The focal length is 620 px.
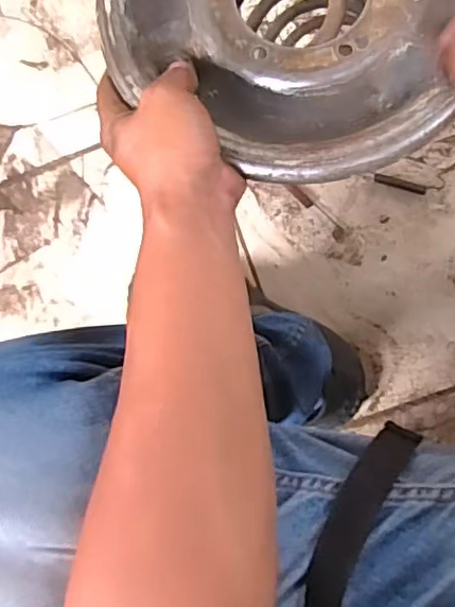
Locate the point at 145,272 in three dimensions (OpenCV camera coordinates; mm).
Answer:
(-41, -19, 343)

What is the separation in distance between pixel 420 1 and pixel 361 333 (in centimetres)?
40.9

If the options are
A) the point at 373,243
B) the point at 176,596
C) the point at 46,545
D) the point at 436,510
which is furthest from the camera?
the point at 373,243

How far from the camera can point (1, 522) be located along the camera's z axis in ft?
1.07

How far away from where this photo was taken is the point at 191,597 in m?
0.29

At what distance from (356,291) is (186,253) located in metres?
0.40

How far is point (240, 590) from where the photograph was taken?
0.970 feet

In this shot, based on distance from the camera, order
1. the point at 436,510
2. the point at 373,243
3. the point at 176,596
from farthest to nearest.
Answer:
the point at 373,243
the point at 436,510
the point at 176,596

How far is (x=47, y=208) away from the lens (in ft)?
2.64

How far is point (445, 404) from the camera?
27.19 inches

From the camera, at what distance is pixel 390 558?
1.179ft

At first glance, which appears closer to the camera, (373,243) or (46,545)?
(46,545)

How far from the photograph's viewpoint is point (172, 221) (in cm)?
33.8

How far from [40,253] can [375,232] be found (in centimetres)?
41.3

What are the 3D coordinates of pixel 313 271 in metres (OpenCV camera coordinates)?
(0.100, -0.040, 0.711)

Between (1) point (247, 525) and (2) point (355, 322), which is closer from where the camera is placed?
(1) point (247, 525)

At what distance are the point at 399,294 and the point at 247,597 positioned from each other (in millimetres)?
447

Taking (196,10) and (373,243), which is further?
(373,243)

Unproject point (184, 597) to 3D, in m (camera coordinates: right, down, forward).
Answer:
(-0.014, 0.114, 0.288)

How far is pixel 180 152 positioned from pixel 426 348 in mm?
440

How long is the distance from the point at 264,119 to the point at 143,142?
87 millimetres

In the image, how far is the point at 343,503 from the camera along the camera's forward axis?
1.204 feet

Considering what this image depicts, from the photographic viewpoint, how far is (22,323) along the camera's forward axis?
2.744ft
